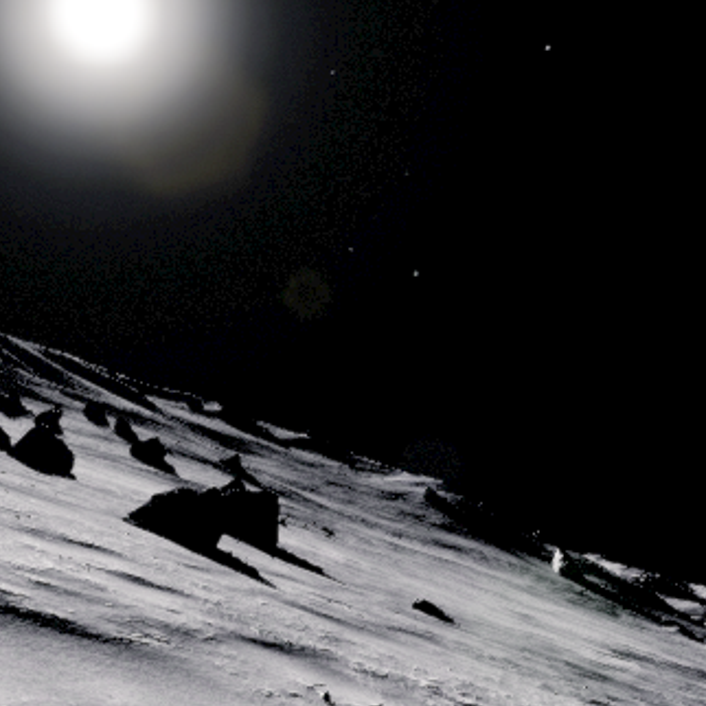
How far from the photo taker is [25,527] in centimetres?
528

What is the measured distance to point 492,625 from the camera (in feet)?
51.5

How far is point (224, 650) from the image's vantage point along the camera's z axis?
11.6 ft

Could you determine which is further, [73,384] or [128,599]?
[73,384]

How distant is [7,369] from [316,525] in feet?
109

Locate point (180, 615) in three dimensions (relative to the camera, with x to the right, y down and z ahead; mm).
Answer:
(-994, 1538, 4032)

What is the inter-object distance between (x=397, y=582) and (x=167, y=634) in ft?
54.4

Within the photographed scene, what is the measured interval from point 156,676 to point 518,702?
12.2 feet

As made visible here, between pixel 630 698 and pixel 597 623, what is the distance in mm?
27773

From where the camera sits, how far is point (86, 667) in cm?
250

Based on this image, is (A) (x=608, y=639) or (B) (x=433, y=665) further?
(A) (x=608, y=639)

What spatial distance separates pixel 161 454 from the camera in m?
36.3

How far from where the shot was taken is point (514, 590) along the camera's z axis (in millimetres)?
36646

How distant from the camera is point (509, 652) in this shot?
10373 mm

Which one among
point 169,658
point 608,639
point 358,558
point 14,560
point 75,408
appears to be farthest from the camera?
point 75,408

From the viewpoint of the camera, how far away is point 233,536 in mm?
14309

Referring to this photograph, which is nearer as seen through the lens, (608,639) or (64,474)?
(64,474)

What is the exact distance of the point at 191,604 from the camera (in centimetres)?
454

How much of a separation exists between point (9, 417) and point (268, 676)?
119 feet

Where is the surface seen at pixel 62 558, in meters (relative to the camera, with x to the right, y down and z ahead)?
(-1.88, 1.35, 4.52)

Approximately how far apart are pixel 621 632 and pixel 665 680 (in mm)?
18344

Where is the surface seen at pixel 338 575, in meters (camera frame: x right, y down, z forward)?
(-0.28, 4.54, 13.97)

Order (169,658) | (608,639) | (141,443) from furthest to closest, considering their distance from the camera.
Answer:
(141,443)
(608,639)
(169,658)
